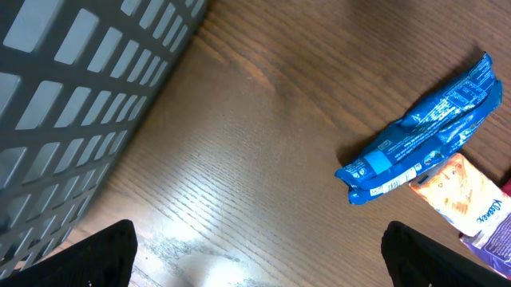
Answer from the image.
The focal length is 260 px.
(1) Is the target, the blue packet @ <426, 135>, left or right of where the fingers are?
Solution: right
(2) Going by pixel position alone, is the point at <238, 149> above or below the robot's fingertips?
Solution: above
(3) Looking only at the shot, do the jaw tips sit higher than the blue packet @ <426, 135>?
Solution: no
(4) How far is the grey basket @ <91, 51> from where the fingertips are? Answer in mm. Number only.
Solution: 123
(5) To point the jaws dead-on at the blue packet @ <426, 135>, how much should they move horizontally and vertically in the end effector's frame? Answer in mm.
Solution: right by 169, down by 33
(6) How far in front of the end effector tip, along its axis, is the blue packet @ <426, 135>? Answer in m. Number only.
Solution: 0.163
